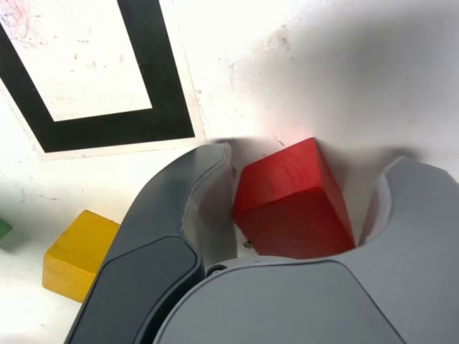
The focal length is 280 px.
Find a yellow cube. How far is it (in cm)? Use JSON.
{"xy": [75, 254], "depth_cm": 16.5}
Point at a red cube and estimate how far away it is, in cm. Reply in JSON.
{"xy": [294, 201], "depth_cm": 11.2}
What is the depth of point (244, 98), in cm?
13.0
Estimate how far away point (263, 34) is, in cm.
11.5
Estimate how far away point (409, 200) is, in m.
0.08
